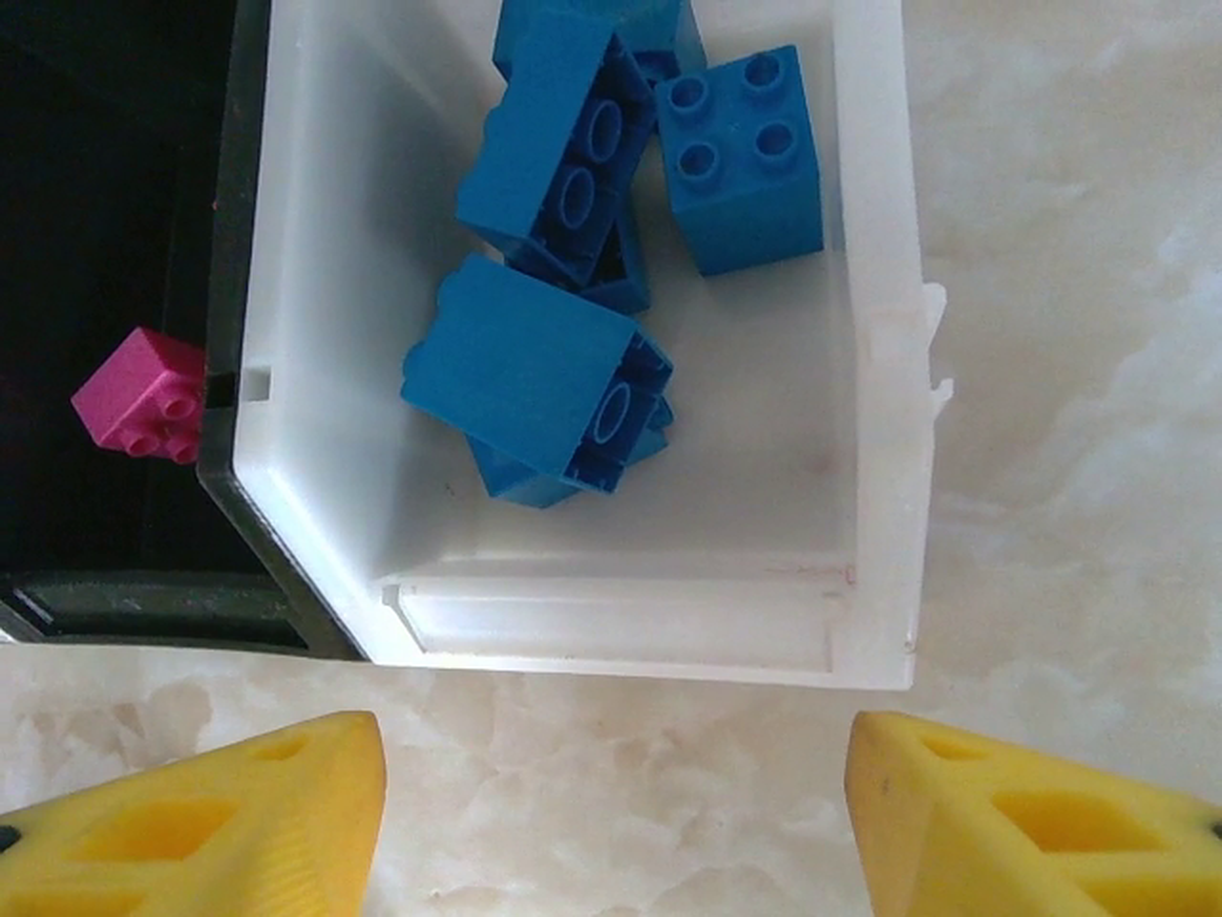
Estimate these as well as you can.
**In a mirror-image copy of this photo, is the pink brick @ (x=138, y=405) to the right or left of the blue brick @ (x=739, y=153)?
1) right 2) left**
1)

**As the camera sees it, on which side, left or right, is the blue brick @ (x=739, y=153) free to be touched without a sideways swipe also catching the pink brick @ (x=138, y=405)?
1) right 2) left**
1)

